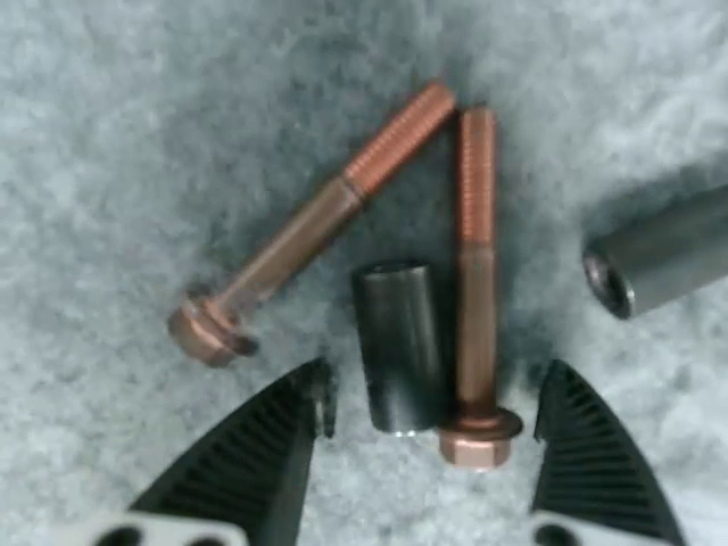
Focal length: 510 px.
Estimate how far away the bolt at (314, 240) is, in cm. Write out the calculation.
Real span ≈ 6.3 cm
Edge pixels: (188, 354), (413, 153)
Span in the image = √((413 − 188)² + (354 − 153)²) = 302 px
Depth = focal length × real span ÷ span in the image = 510 × 6.3 ÷ 302 = 10.6 cm
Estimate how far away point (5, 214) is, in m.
0.113
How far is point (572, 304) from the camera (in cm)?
11.9
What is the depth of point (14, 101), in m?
0.110
